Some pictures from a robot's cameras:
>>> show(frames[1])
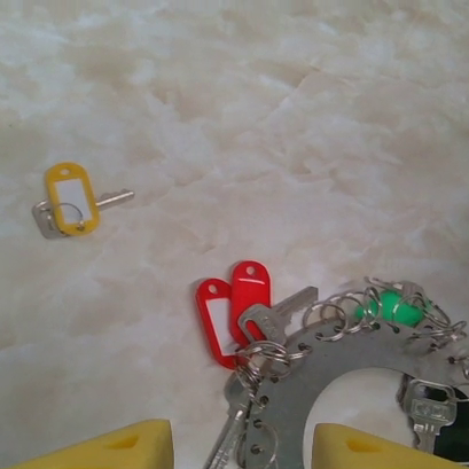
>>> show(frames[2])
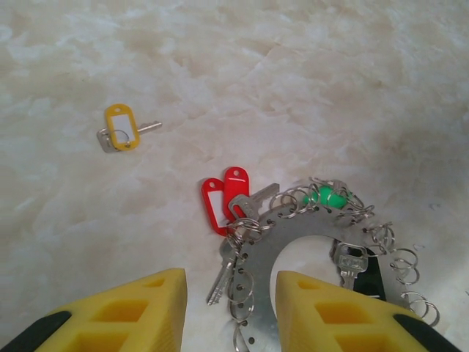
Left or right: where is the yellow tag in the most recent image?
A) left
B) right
A) left
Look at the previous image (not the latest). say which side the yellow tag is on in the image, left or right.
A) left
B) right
A) left
